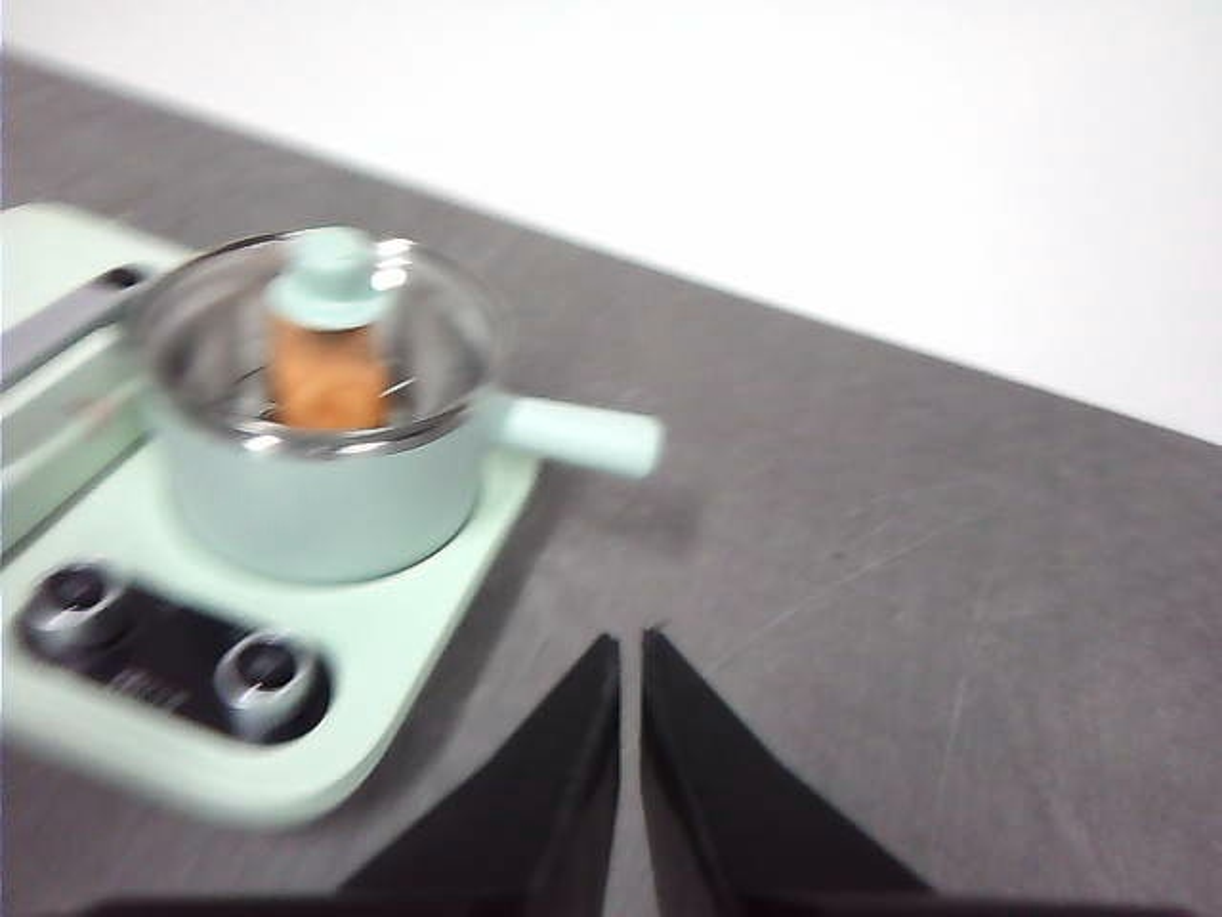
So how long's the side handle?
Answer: 8.4 cm.
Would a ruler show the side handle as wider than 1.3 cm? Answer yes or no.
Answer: Yes.
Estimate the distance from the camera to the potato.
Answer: 38.6 cm.
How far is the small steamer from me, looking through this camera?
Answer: 35.8 cm.
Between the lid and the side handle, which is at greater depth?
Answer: The side handle.
